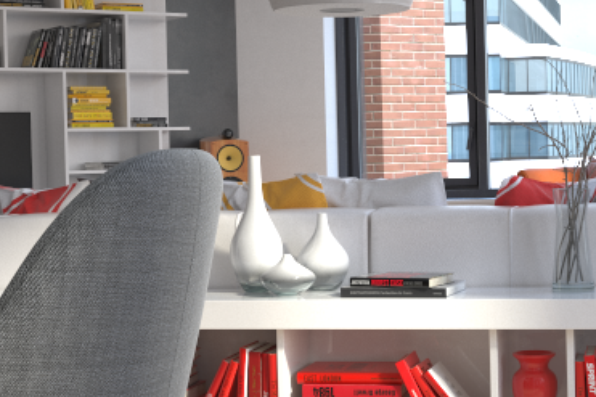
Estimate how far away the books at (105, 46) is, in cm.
866.4
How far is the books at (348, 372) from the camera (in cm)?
408.0
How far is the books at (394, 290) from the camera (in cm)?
401.2
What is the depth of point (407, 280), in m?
3.97
